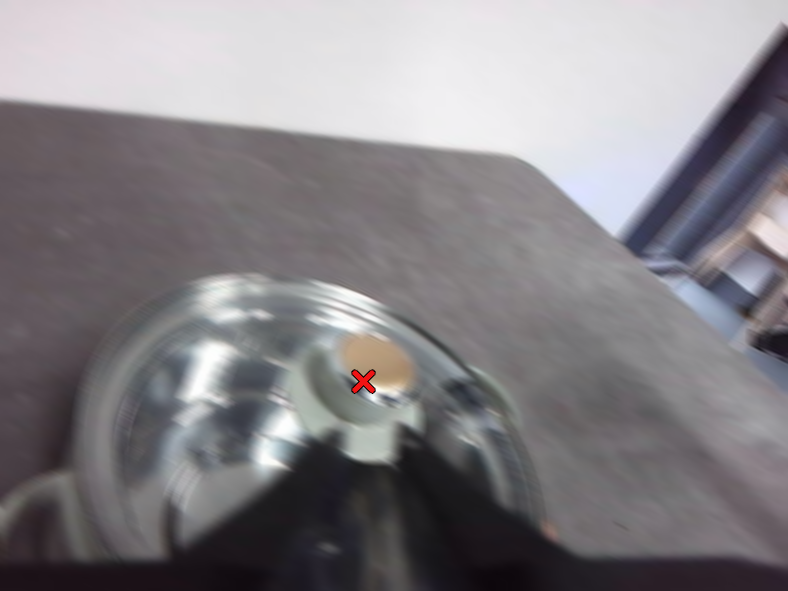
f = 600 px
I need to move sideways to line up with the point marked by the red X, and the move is 0.3 centimetres to the left.
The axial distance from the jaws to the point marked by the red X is 13.1 centimetres.
